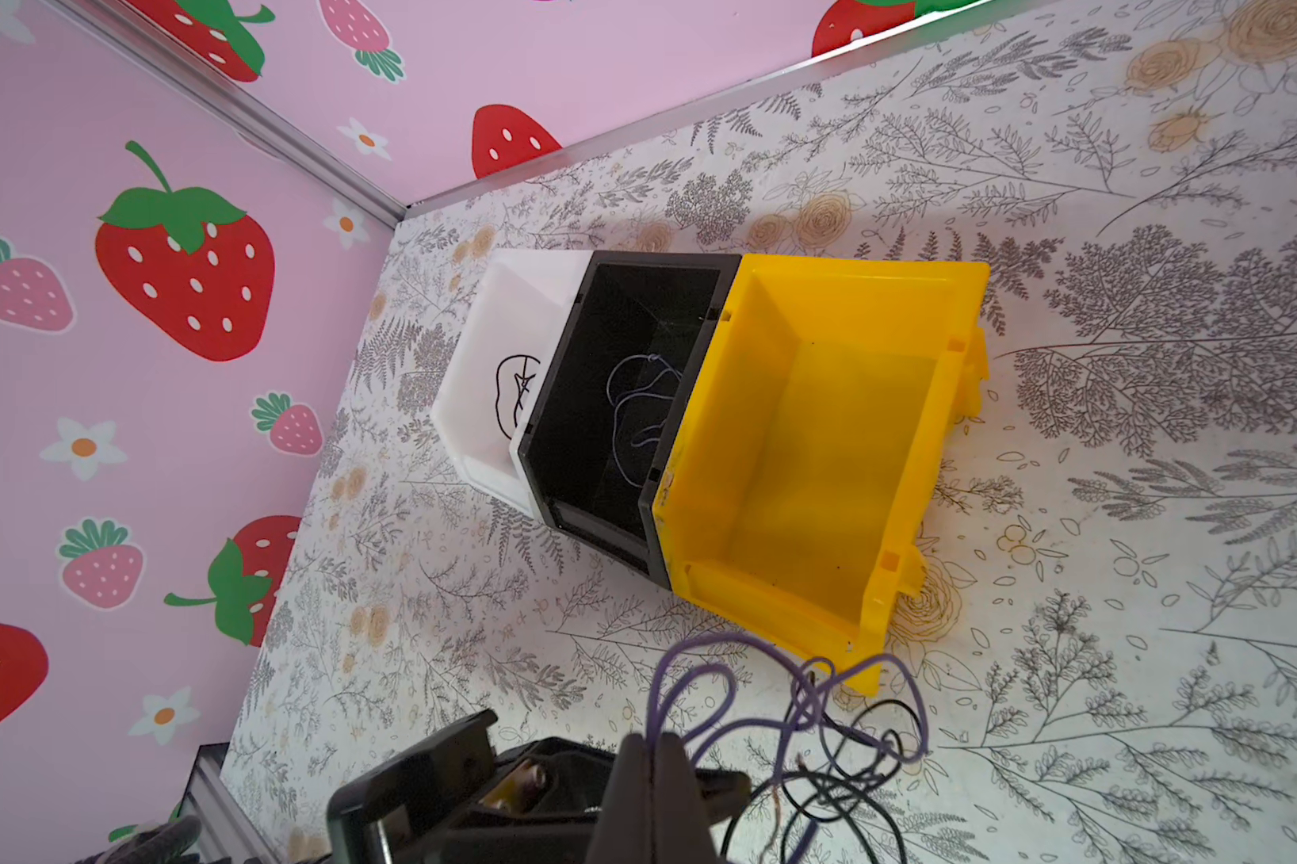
**Which side of the black plastic bin at (596, 441) is the yellow plastic bin at (845, 368) on in the image, left or right?**
right

**To bring the white bin at (517, 319) to the yellow plastic bin at (845, 368), should the robot move it toward the left or the right side of the image?**
right

**width of the yellow plastic bin at (845, 368) less than 70mm? Write 1 for yes and 0 for no.**
0

